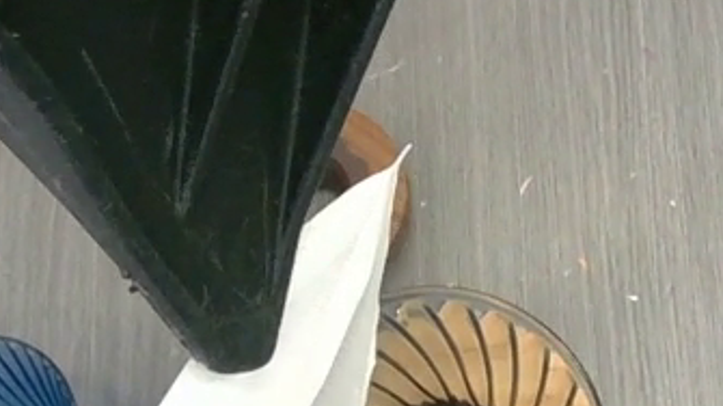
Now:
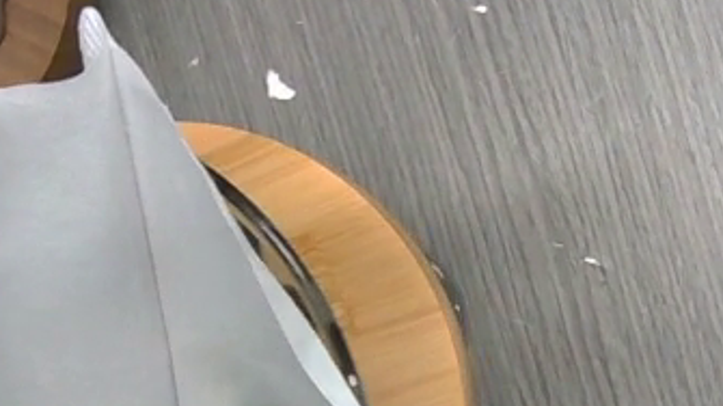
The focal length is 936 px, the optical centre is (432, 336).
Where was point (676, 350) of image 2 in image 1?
out of view
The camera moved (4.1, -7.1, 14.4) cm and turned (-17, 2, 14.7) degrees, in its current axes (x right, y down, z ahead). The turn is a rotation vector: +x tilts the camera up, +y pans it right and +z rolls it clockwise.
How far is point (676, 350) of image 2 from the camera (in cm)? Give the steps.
Match in image 1: out of view, so can't triangulate
Depth ≈ 26.5 cm
